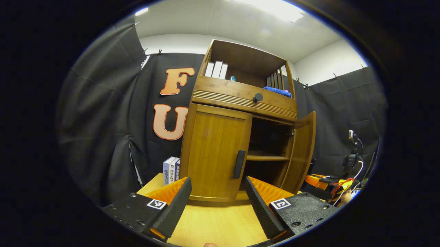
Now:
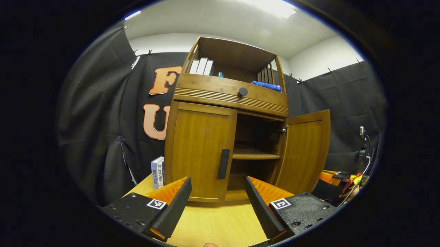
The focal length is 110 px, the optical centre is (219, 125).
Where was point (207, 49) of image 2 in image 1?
[221, 52]
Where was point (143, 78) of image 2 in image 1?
[153, 78]
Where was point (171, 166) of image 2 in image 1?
[187, 166]
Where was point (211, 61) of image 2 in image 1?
[226, 65]
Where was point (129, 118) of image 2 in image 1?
[139, 117]
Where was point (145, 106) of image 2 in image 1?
[155, 106]
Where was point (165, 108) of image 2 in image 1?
[177, 109]
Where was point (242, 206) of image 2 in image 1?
[250, 205]
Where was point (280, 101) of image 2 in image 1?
[290, 106]
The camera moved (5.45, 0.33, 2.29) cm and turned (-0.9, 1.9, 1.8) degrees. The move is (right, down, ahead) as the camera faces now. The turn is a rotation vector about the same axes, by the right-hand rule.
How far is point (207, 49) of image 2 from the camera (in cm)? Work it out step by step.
In image 1: (221, 52)
Lens distortion: too large to triangulate
Depth by eye ≈ 64.5 cm
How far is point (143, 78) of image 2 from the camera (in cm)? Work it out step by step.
In image 1: (153, 78)
Lens distortion: too large to triangulate
Depth by eye ≈ 74.5 cm
